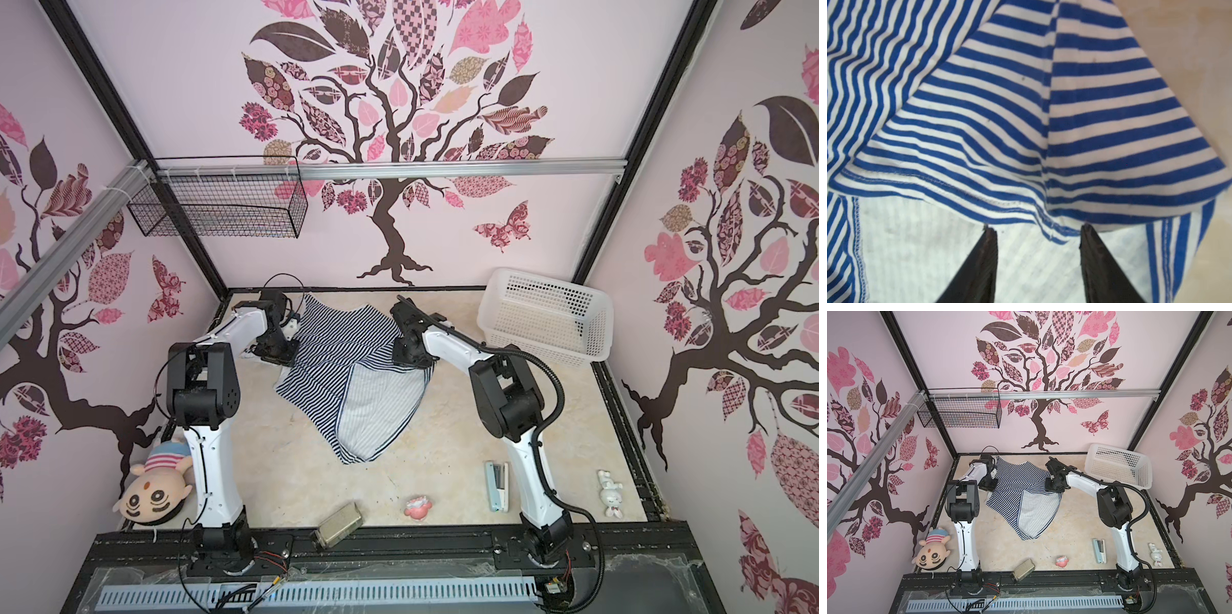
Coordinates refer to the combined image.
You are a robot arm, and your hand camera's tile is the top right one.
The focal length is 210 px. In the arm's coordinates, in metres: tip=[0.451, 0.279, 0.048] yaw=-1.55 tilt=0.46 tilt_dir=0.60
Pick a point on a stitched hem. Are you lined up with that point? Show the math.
Stitched hem: pixel (946, 189)
Where the gripper would land: (1052, 212)
Offset right in the picture: about -0.070 m
Offset up in the picture: about 0.005 m
Picture right, in the arm's axes = (cos(yaw), sin(yaw)) = (cos(-1.55), sin(-1.55)) = (0.021, -1.000)
Picture up, in the arm's axes = (-sin(yaw), cos(yaw)) = (1.000, 0.021)
Move = offset right * picture right + offset up * picture up = -0.070 * (0.021, -1.000) + 0.005 * (1.000, 0.021) = (0.004, 0.070) m
New position = tip + move = (0.451, 0.279) + (0.004, 0.070) = (0.455, 0.349) m
Length of the move = sqrt(0.004^2 + 0.070^2) = 0.070 m
Lined up (within 0.02 m)? 0.070 >= 0.02, so no
